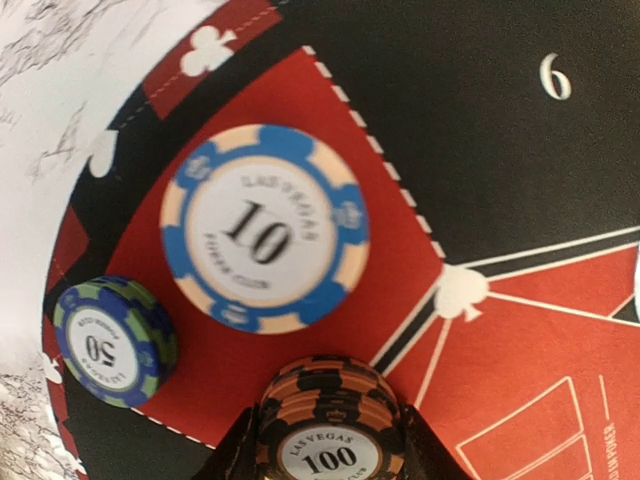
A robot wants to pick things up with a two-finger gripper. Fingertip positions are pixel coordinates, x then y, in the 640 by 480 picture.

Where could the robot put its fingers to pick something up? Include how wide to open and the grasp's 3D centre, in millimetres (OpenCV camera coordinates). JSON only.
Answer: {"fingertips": [[70, 251], [180, 413]], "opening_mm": 63, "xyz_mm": [-64, 28, 90]}

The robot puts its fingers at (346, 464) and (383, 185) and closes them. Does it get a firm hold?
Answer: No

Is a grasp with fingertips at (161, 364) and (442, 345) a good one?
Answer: No

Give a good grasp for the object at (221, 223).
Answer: [[215, 110], [343, 330]]

